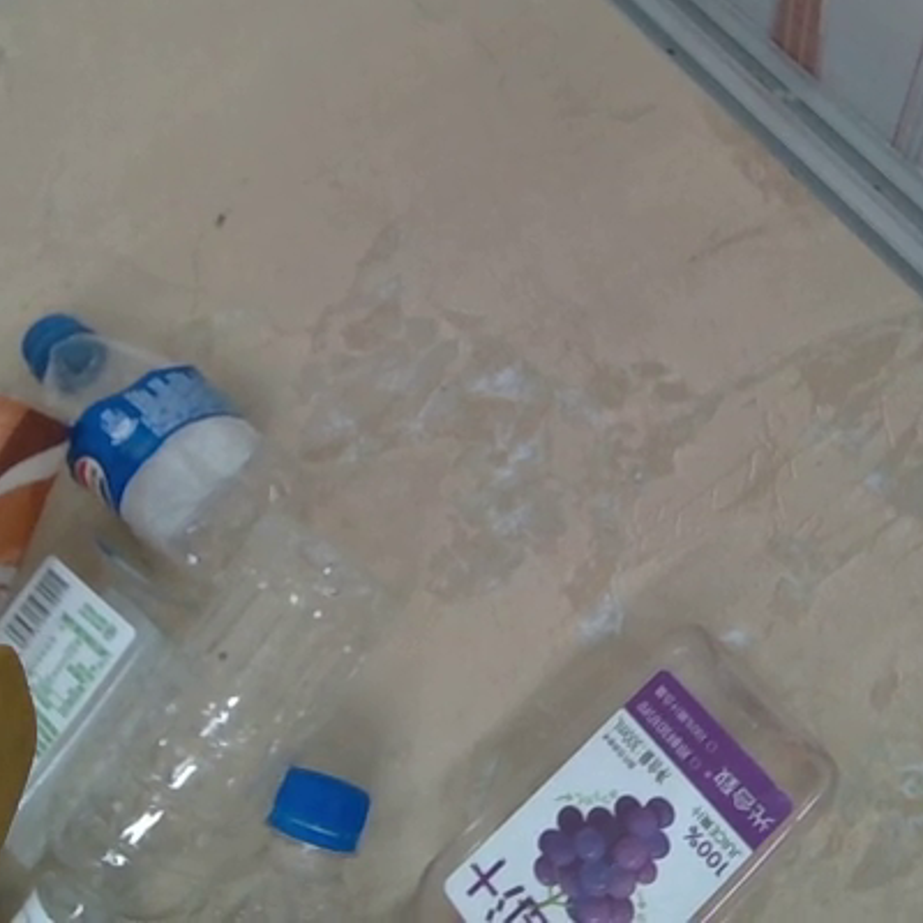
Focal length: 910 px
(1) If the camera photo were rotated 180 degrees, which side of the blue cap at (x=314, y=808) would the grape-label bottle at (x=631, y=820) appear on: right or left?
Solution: left
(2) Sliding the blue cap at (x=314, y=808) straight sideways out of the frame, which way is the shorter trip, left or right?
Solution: left
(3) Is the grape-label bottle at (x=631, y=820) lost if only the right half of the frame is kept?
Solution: no
